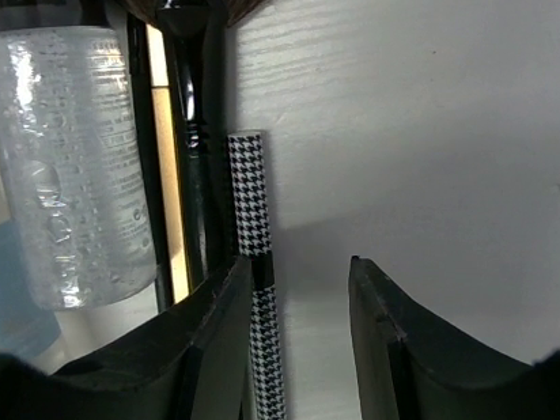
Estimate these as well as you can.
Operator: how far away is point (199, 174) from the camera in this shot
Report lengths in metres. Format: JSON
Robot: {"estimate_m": 0.147}
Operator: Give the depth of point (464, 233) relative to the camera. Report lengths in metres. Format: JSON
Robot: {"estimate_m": 0.153}
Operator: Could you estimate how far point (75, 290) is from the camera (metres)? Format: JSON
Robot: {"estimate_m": 0.143}
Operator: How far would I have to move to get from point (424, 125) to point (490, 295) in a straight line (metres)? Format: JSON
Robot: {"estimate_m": 0.055}
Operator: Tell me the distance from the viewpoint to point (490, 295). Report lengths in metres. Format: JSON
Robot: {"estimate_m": 0.158}
